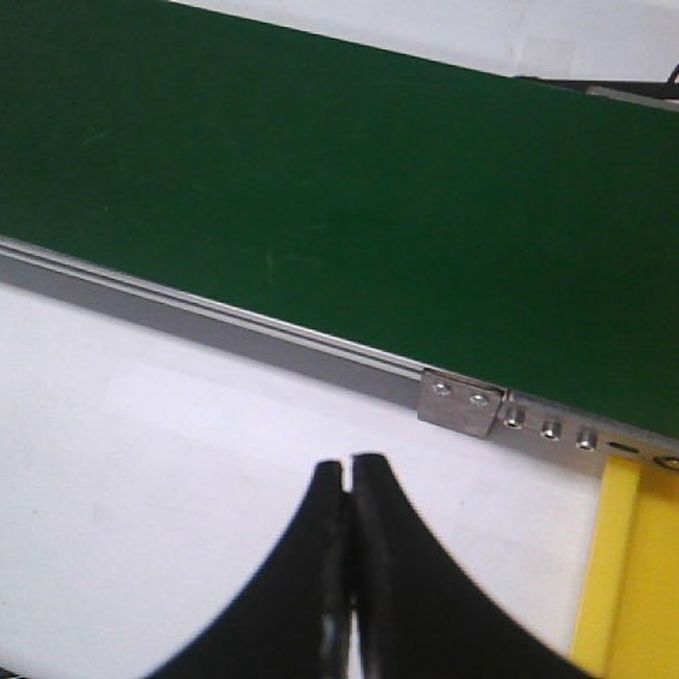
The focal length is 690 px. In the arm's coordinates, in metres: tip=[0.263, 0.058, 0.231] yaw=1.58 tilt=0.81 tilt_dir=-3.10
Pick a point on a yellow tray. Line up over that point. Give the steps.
Yellow tray: at (671, 611)
Where the gripper would land: (378, 594)
Offset right in the image ≈ 0.124 m
Offset up in the image ≈ -0.002 m
Image right, in the arm's axes = (cos(yaw), sin(yaw)) = (cos(1.58), sin(1.58)) = (-0.009, 1.000)
Image up, in the arm's axes = (-sin(yaw), cos(yaw)) = (-1.000, -0.009)
Move = offset right · image right + offset up · image up = 0.124 · (-0.009, 1.000) + (-0.002) · (-1.000, -0.009) = (0.001, 0.124) m
Goal = tip + move = (0.263, 0.058) + (0.001, 0.124) = (0.264, 0.182) m
Distance to move = √(0.001² + 0.124²) = 0.124 m
Lined up before the move (within 0.02 m)? 0.124 ≥ 0.02, so no
